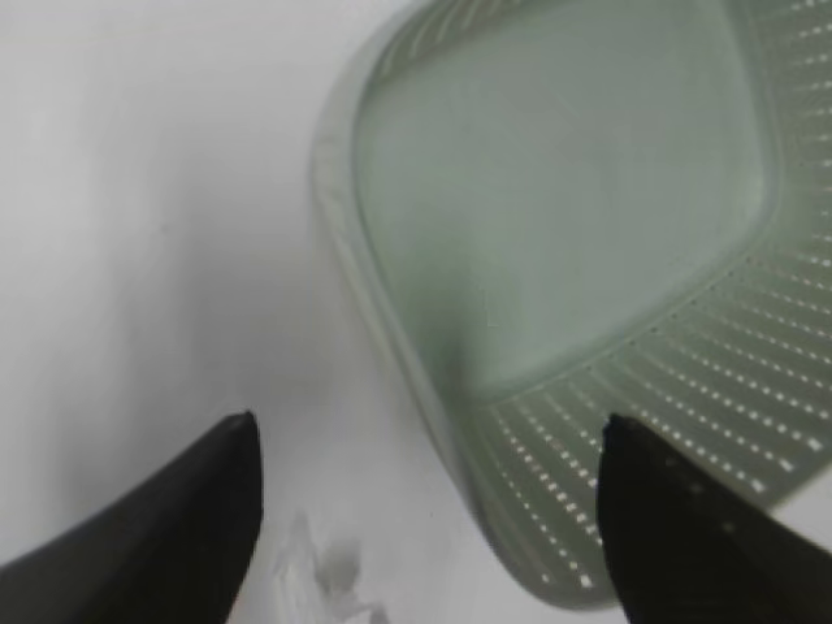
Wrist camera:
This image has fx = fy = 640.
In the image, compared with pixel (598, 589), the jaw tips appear higher.
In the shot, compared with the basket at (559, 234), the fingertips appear lower.
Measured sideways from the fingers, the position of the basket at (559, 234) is 5.0 centimeters to the right.
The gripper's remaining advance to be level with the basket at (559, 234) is 13.4 centimeters.
